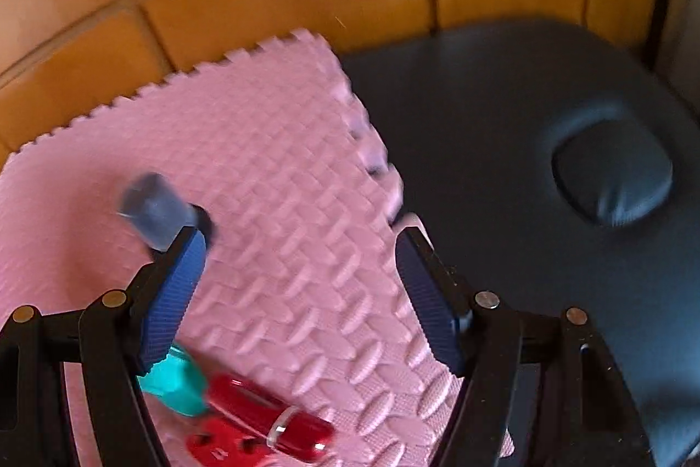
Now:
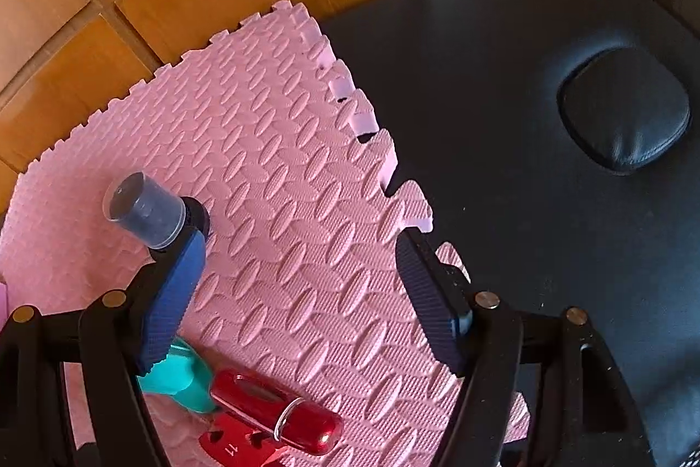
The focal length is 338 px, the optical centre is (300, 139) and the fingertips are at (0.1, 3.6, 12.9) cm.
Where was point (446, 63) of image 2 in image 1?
[452, 114]
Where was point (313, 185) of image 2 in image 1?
[322, 210]
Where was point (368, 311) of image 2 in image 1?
[366, 331]
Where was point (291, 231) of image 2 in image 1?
[298, 251]
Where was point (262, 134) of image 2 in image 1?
[274, 155]
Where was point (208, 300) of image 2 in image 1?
[208, 306]
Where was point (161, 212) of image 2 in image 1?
[168, 215]
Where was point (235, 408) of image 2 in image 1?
[228, 413]
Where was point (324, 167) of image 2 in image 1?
[334, 195]
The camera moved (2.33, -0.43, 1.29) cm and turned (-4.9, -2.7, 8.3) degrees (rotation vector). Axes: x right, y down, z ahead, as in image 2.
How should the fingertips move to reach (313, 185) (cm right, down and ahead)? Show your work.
In image 1: (322, 210)
Lens distortion: small
Corrected for the turn = (322, 210) rotated by (4.9, 2.7, -8.3) degrees = (345, 176)
Disparity in x = 345 − 313 = 32 px
Pixels from centre = 345 − 300 = 45 px
Depth = (focal length × move right − pixels from centre × move ahead) / disparity = (338 × 2.33 − 45 × 1.29) / 32 = (787.54 − 58.05) / 32 = 729.49 / 32 = 22.8 cm
Right of the camera = (x − centre x) × depth / focal length = (313 − 300) × 22.8 / 338 = 0.9 cm
Down from the camera = (y − centre y) × depth / focal length = (185 − 139) × 22.8 / 338 = 3.1 cm
From the fingertips = (right, down, depth) − fingertips = (0.9, 3.1, 22.8) − (0.1, 3.6, 12.9) = (0.8, -0.5, 9.9) cm
Between the fingers? no
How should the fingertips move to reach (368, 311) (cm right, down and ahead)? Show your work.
In image 1: (366, 331)
Lens distortion: too large to triangulate
Depth by eye ≈ 15.9 cm
Right of the camera ≈ 3.6 cm
Down from the camera ≈ 9.0 cm
From the fingertips = (right, down, depth) − fingertips = (3.6, 9.0, 15.9) − (0.1, 3.6, 12.9) = (3.5, 5.4, 3.0) cm
Between the fingers? no
